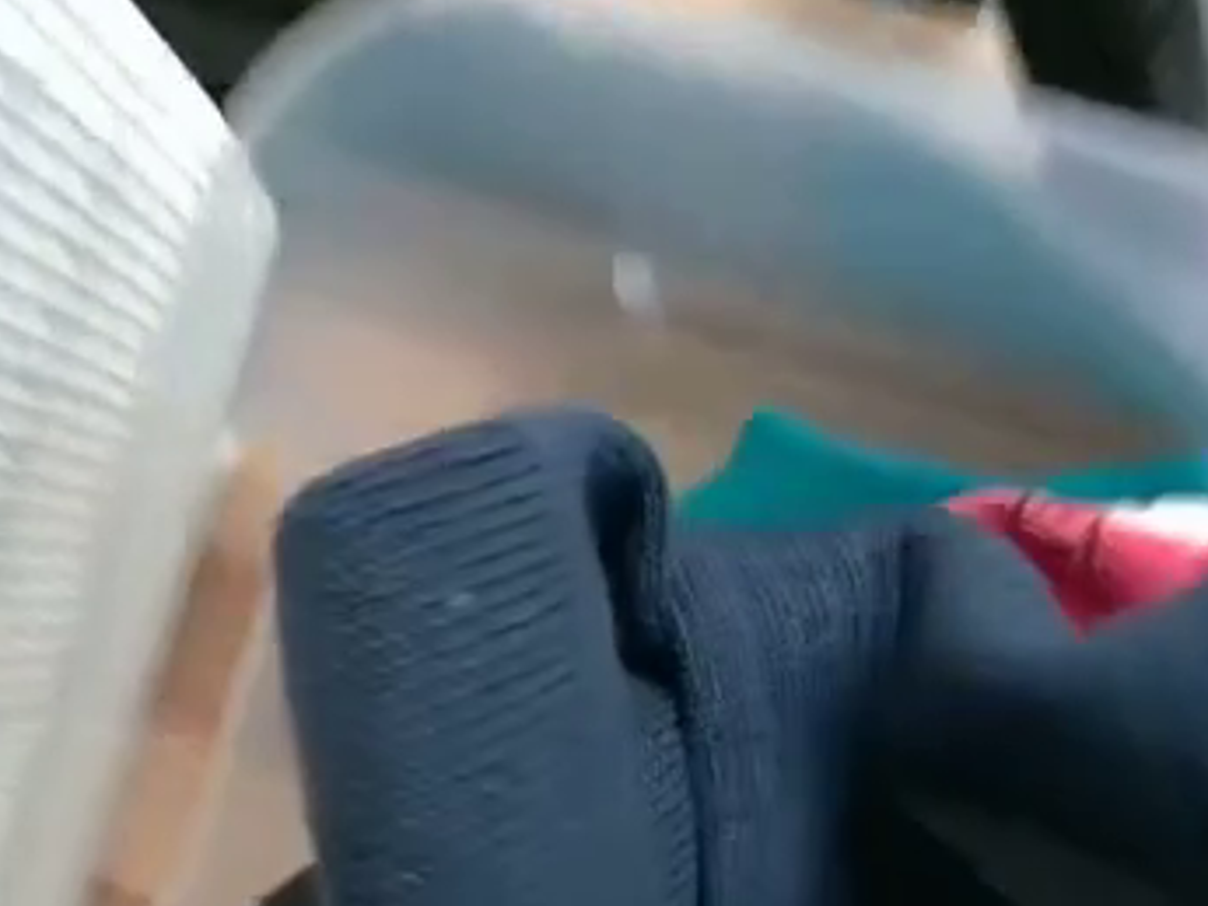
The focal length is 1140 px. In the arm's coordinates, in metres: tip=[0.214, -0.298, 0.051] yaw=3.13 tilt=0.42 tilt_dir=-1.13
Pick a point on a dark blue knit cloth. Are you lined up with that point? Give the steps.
Dark blue knit cloth: at (596, 778)
Spot straight below the gripper: (690, 792)
Gap right in the picture ≈ -0.003 m
Gap up in the picture ≈ 0.006 m
Picture right, in the arm's axes = (cos(yaw), sin(yaw)) = (cos(3.13), sin(3.13)) = (-1.000, 0.012)
Picture up, in the arm's axes = (-sin(yaw), cos(yaw)) = (-0.012, -1.000)
Move = gap right · picture right + gap up · picture up = -0.003 · (-1.000, 0.012) + 0.006 · (-0.012, -1.000) = (0.003, -0.006) m
New position = tip + move = (0.214, -0.298) + (0.003, -0.006) = (0.217, -0.304) m
Length of the move = √(0.003² + (-0.006)²) = 0.007 m
Lined up (within 0.02 m)? 0.007 < 0.02, so yes
